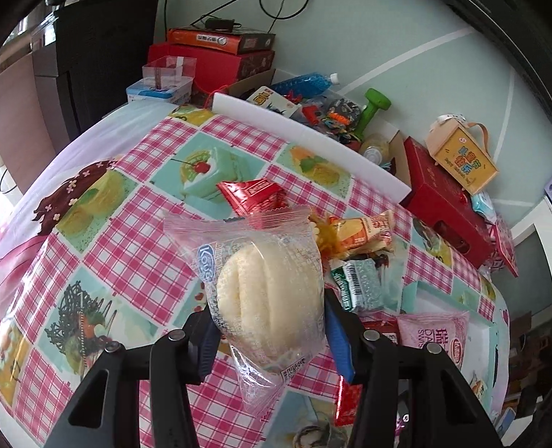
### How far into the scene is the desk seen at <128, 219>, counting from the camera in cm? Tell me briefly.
21.8 centimeters from the camera.

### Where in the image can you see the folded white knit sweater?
The camera can't see the folded white knit sweater from here.

